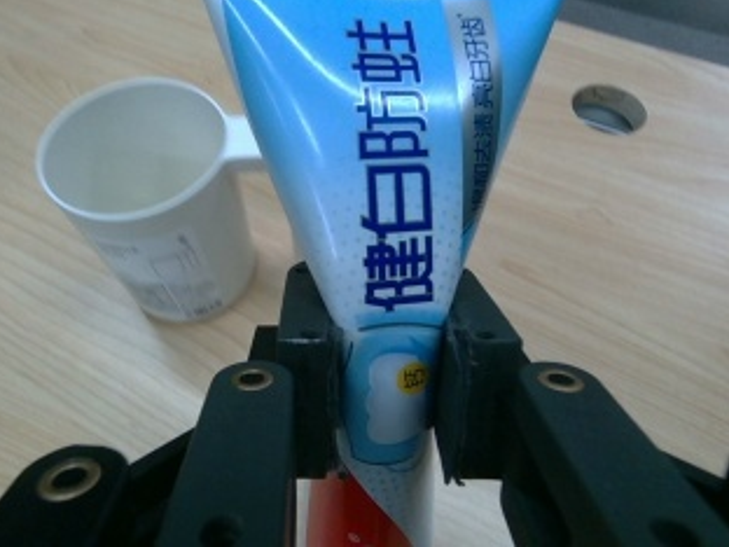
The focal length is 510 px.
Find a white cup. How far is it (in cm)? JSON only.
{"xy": [143, 153], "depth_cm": 23.8}
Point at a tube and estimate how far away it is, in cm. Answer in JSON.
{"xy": [382, 71], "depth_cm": 7.4}
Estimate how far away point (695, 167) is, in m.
0.32
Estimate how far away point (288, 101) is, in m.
0.07
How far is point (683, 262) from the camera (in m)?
0.28
